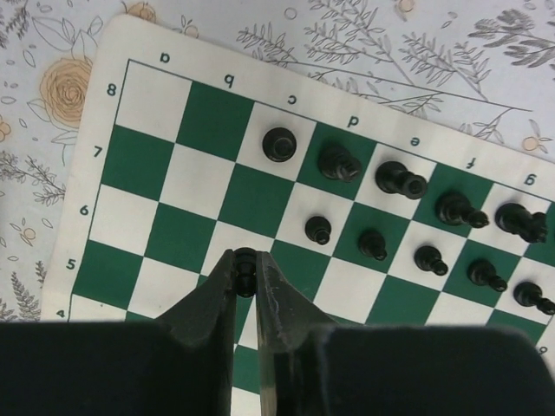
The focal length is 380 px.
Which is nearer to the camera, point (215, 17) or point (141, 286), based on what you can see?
point (215, 17)

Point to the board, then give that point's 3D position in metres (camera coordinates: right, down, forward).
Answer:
(140, 165), at (-0.082, -0.025, 0.217)

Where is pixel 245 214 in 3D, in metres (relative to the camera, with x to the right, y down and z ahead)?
(-0.019, 0.004, 0.226)

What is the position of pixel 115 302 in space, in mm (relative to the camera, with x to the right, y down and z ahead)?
(-105, 61, 235)

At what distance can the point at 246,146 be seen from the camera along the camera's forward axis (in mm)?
218

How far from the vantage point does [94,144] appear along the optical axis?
8.39 inches

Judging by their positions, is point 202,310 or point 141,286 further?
point 141,286

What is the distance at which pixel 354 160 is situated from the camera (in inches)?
7.31

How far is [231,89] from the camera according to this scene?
0.210m

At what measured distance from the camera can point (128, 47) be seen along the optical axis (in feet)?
0.664

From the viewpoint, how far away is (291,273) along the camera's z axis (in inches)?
9.29

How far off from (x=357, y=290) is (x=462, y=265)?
6.6 cm

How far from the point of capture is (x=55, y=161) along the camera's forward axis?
0.707 feet

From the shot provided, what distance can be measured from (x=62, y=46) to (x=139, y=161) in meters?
0.076

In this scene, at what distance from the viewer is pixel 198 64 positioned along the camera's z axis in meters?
0.207

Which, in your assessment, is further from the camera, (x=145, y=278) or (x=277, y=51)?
(x=145, y=278)

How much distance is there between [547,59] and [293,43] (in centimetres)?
14.0

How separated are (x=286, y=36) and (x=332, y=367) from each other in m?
0.206
